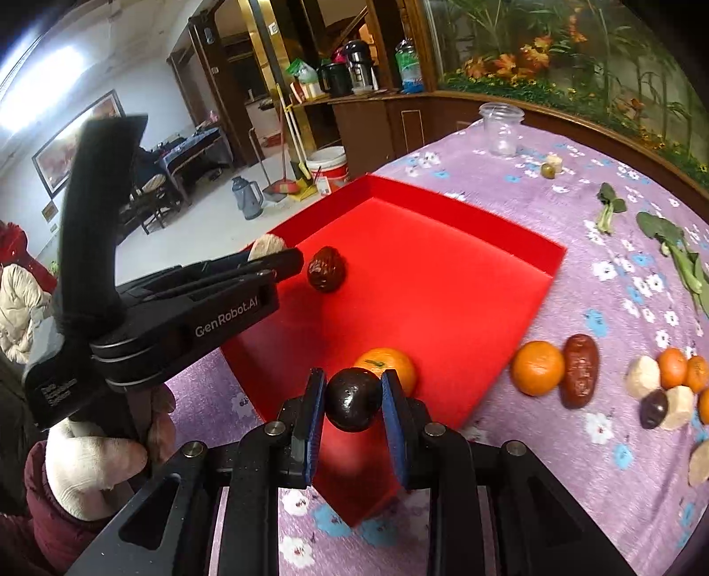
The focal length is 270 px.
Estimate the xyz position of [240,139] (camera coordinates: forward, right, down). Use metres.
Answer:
(2.858, -1.425, -2.170)

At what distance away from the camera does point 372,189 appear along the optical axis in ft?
1.007

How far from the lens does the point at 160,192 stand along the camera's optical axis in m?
2.532

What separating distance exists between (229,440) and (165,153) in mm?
3946

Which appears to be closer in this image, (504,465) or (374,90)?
(504,465)

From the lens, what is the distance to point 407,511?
0.113 m

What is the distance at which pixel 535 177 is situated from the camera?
0.967ft

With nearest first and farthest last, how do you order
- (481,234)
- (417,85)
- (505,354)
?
1. (505,354)
2. (481,234)
3. (417,85)

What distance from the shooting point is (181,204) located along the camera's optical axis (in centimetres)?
284.4

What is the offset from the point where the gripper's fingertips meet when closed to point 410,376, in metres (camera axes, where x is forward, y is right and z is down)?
(0.014, 0.032, 0.002)

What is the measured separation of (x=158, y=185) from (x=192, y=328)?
3492 mm

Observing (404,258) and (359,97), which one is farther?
(359,97)

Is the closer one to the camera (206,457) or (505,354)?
(206,457)

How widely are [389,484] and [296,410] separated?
80mm

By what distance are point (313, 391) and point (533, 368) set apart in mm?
121

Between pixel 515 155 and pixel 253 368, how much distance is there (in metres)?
0.496

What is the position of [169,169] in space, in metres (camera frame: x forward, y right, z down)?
(2.438, -2.178, -1.649)

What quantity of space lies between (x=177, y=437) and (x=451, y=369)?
0.205 m

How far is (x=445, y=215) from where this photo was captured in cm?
24.8

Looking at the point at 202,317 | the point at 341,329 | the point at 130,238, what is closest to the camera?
the point at 202,317

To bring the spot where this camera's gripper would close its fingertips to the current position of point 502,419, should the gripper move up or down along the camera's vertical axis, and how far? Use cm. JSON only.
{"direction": "down", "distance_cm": 3.1}

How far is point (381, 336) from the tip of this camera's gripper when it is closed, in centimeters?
6.7

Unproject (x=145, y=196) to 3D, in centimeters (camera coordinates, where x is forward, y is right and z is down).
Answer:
(237.1, -245.2, -131.3)

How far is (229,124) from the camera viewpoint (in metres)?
2.674

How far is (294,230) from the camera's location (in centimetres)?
27.3

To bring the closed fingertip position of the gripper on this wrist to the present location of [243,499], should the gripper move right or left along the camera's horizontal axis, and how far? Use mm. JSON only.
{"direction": "left", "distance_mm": 26}

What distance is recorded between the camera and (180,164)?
254.8 cm
